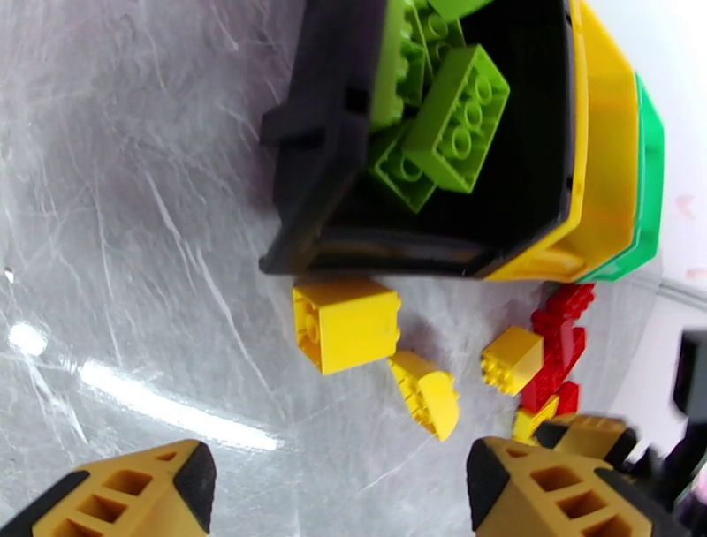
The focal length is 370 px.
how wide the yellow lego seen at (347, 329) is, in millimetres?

49 millimetres

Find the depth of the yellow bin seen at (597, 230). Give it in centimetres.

22.2 centimetres

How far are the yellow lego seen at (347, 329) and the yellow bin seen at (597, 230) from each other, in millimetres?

204 millimetres

